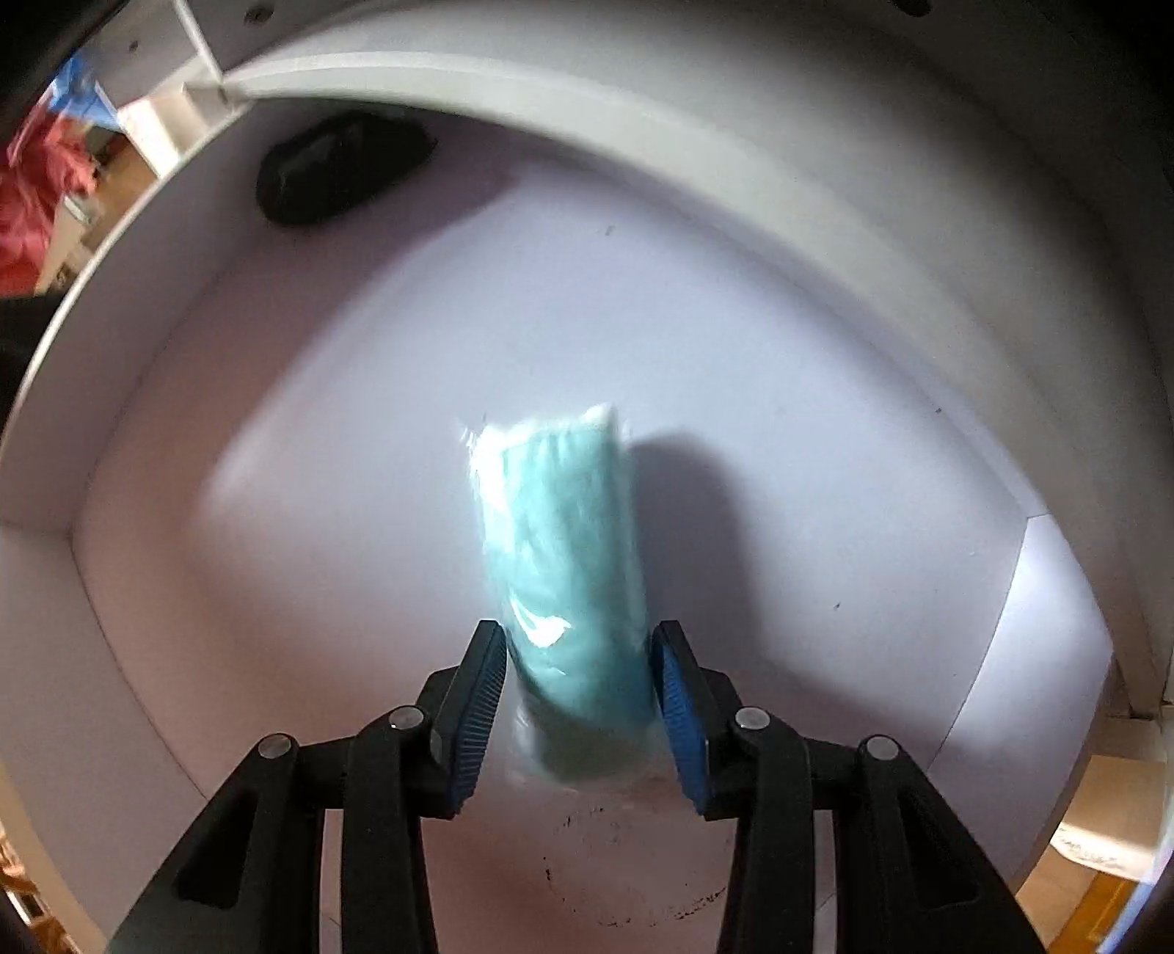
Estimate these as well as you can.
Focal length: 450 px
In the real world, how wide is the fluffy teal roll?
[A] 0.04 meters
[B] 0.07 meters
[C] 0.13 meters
A

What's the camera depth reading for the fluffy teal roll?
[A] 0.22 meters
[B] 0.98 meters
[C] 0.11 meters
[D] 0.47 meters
C

